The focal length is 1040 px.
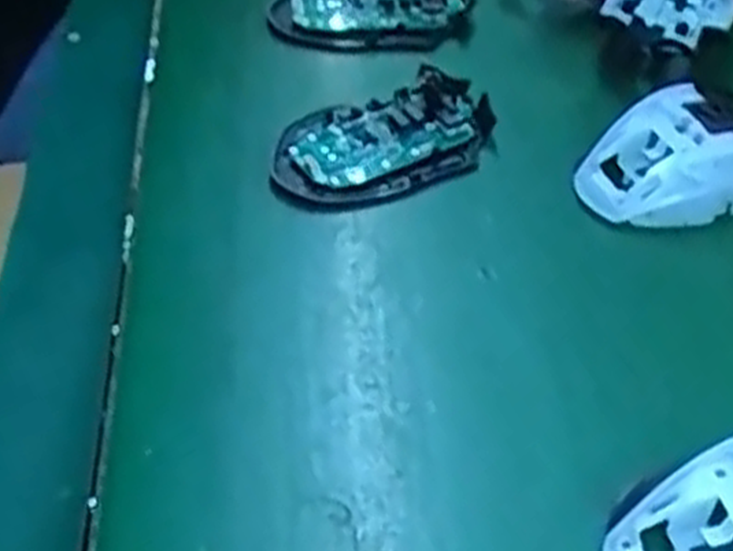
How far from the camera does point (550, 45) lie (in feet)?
1.937

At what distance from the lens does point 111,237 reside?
46.7 centimetres

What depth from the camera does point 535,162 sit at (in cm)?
50.9

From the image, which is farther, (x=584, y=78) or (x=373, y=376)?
(x=584, y=78)

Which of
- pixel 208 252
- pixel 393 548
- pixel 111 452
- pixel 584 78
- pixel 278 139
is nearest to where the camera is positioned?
pixel 393 548

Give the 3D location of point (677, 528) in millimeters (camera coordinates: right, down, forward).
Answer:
(106, 86, 349)

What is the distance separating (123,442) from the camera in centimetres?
39.9

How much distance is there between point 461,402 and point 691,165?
0.163 metres

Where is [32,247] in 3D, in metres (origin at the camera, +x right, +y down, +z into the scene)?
(-0.146, -0.012, 0.459)

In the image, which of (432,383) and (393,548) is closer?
(393,548)

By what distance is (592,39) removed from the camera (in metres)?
0.598

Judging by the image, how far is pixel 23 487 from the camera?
37.5cm

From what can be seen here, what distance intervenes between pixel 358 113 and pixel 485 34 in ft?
0.398

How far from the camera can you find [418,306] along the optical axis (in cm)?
45.0

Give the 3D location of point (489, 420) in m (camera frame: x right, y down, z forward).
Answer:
(0.048, 0.057, 0.405)

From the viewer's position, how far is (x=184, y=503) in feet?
1.223

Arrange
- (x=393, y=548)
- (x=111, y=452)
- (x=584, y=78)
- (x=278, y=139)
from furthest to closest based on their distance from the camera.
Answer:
(x=584, y=78)
(x=278, y=139)
(x=111, y=452)
(x=393, y=548)

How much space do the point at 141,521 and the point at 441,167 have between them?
0.736ft

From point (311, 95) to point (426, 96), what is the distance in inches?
2.39

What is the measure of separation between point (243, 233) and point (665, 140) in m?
0.200

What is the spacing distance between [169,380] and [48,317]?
0.060 metres

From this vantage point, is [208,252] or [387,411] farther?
[208,252]

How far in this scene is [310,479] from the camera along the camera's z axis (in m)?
0.376
